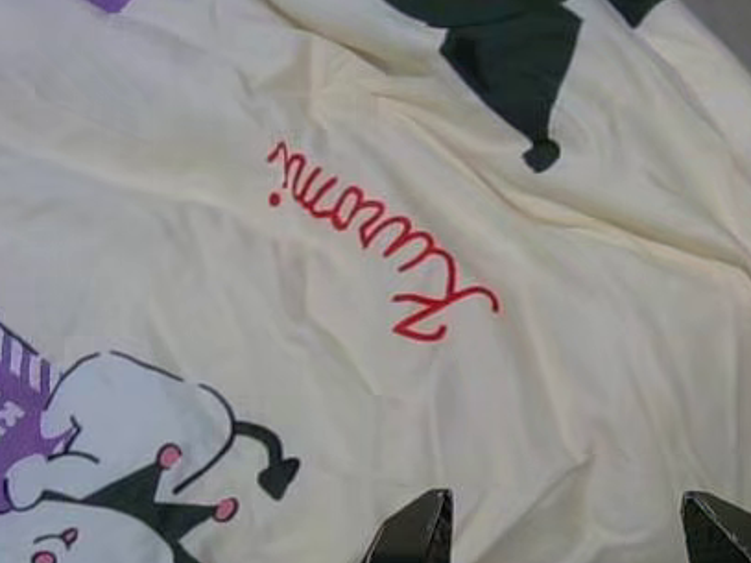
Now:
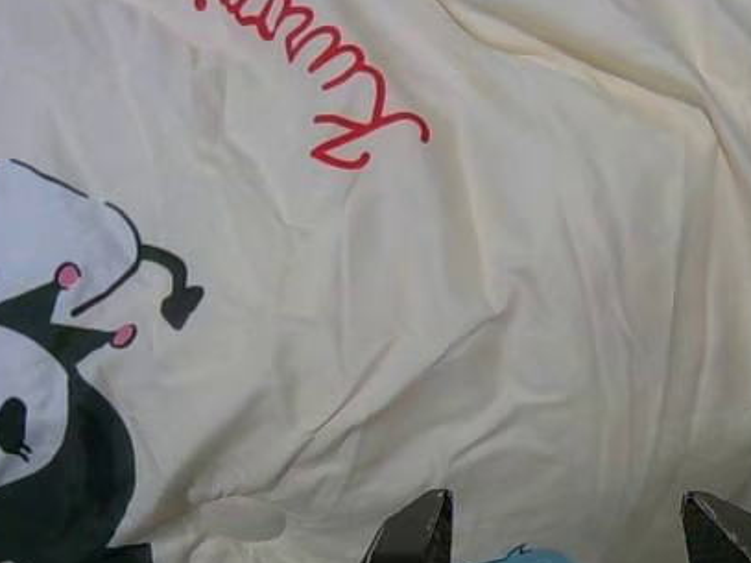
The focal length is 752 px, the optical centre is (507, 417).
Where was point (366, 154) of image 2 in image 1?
[443, 326]
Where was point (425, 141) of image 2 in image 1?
[496, 311]
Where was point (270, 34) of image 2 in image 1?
[343, 225]
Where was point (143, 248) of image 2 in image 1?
[237, 424]
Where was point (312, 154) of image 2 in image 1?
[394, 330]
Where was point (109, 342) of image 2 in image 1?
[212, 516]
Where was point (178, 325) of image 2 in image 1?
[277, 496]
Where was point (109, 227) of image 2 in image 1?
[205, 407]
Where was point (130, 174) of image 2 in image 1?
[222, 357]
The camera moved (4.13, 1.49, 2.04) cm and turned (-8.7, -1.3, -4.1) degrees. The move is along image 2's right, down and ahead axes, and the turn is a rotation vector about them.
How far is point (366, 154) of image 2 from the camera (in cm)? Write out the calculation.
Same point in image 1: (443, 326)
Lens distortion: small
Corrected for the turn = (443, 326) rotated by (8.7, 1.3, 4.1) degrees = (469, 203)
Shift in x = 469 - 366 = 103 px
Pixels from centre = 469 - 507 = -38 px
Depth = (focal length * move right - pixels from centre * move ahead) / shift = (752 * 4.13 - (-38) * 2.04) / 103 = (3105.76 - (-77.52)) / 103 = 3183.28 / 103 = 30.9 cm
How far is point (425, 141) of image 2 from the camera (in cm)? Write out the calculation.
Same point in image 1: (496, 311)
Lens distortion: small
Corrected for the turn = (496, 311) rotated by (8.7, 1.3, 4.1) degrees = (525, 191)
Shift in x = 525 - 425 = 100 px
Pixels from centre = 525 - 507 = 18 px
Depth = (focal length * move right - pixels from centre * move ahead) / shift = (752 * 4.13 - 18 * 2.04) / 100 = (3105.76 - 36.72) / 100 = 3069.04 / 100 = 30.7 cm
